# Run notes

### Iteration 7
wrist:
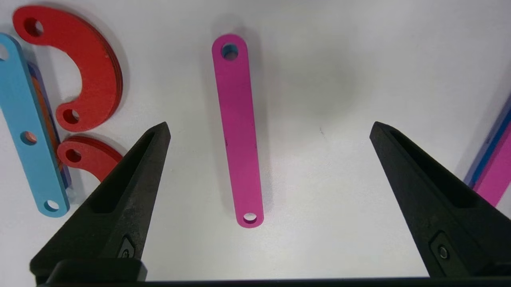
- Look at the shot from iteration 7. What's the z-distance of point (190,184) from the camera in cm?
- Approximately 18.5 cm.
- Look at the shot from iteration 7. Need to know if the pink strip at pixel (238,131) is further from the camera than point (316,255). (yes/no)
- No.

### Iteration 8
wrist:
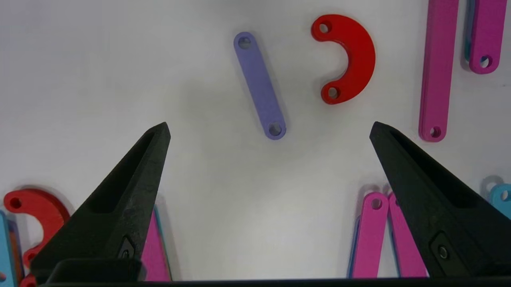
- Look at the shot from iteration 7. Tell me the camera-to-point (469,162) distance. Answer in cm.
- Approximately 18.0 cm.
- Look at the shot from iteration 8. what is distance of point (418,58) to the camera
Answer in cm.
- Approximately 20.4 cm.
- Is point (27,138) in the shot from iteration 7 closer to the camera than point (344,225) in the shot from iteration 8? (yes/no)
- Yes.
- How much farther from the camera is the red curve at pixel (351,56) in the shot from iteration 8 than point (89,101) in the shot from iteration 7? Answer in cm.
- 4.7 cm.
